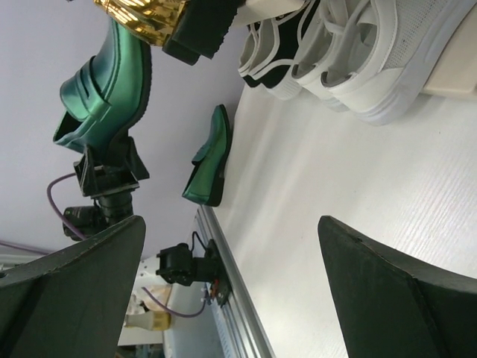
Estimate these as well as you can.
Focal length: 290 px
For someone standing behind the camera and looking the same way, is the sole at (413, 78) to their right or left?
Answer:
Right.
Coming at the sole from the side opposite the gripper: is that from the right or left in the image?
Answer:
Right.
If the chunky white sneaker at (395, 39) were pushed sideways toward the image's middle, would it go right or left?
Answer:
Left.
